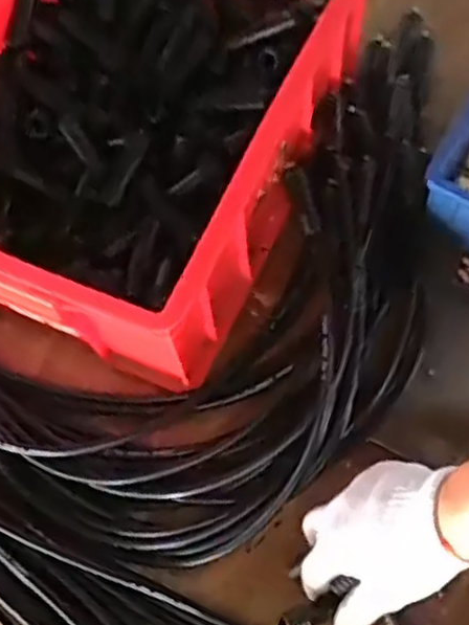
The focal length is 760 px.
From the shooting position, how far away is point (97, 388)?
694 mm

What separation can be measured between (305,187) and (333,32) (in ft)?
0.513

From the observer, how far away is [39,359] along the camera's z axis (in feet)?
2.340

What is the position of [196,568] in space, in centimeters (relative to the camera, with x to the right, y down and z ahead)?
(-3.2, 21.2, 60.6)

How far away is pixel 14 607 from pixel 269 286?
1.170ft

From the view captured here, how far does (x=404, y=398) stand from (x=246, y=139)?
0.259 m

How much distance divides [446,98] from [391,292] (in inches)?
9.68

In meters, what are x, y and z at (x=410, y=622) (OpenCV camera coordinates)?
(0.140, 0.244, 0.564)

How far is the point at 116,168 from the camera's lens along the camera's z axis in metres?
0.693

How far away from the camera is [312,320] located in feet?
2.143

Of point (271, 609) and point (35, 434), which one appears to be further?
point (35, 434)

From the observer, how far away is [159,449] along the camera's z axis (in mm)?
643

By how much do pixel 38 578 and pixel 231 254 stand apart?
31.5 cm

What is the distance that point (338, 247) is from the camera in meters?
0.669

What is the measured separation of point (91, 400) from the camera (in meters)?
0.667

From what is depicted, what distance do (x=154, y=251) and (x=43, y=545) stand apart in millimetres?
263

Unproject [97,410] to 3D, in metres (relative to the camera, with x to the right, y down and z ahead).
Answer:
(-0.119, 0.087, 0.666)

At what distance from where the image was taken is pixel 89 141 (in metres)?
0.719

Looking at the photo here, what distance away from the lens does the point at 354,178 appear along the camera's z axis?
2.359ft

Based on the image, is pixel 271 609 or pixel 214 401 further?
pixel 214 401
